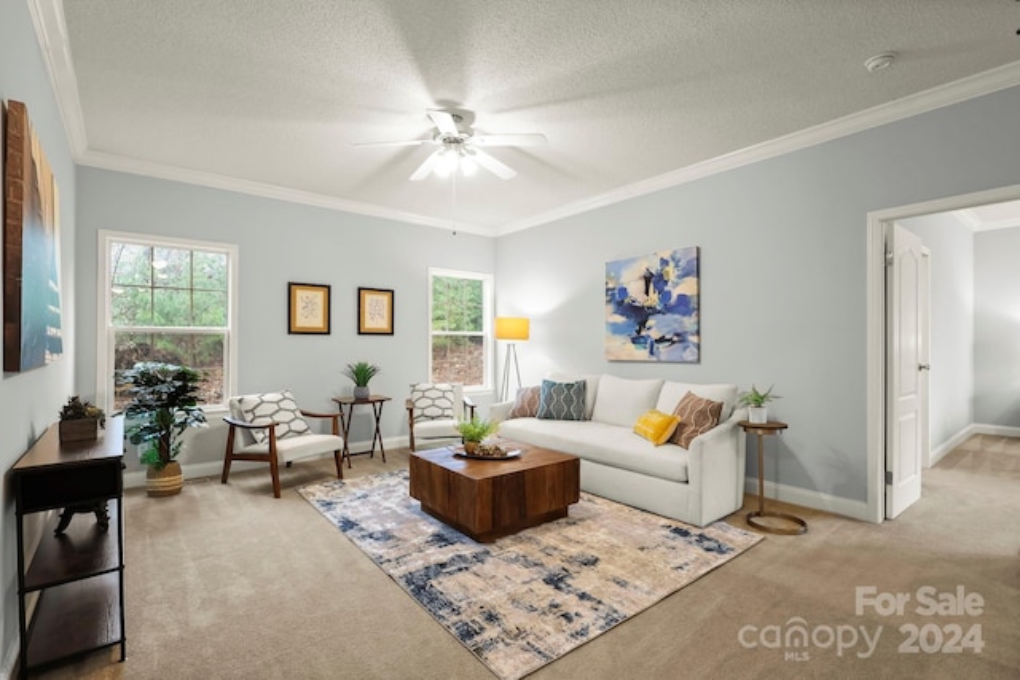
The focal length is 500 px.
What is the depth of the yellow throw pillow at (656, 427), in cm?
378.1
